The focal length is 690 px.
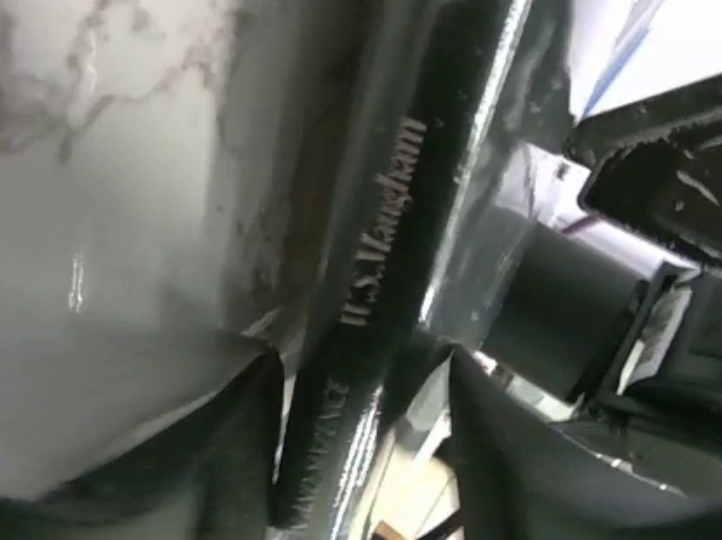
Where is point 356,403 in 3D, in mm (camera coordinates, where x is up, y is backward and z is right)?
(-22, -113, -1)

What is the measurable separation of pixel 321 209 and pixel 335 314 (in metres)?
0.032

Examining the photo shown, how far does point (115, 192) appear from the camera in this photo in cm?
7.5

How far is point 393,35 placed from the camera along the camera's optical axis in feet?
0.277

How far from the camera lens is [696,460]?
0.764ft

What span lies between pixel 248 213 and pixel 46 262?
0.126ft

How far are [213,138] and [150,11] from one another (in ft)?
0.073

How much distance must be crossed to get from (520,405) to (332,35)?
6.3 centimetres

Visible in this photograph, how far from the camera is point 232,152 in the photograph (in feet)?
0.301

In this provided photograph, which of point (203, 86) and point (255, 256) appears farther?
point (255, 256)

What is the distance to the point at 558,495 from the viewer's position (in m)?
0.072

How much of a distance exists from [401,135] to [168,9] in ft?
0.112

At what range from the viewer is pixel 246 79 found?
0.279 feet

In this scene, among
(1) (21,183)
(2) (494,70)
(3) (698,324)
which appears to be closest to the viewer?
(1) (21,183)

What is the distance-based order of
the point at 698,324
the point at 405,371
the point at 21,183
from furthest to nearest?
the point at 698,324, the point at 405,371, the point at 21,183

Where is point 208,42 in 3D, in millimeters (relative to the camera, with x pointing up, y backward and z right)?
(25, -75, -17)

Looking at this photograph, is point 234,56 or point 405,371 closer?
point 234,56

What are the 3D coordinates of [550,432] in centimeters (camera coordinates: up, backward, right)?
(-2.3, -9.7, 2.7)

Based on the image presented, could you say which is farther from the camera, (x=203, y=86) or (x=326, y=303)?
(x=326, y=303)

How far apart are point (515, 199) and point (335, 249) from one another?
0.057m

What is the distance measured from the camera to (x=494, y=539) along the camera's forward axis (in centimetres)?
7.9

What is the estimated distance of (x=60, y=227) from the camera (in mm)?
70

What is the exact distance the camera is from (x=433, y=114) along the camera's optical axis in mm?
88
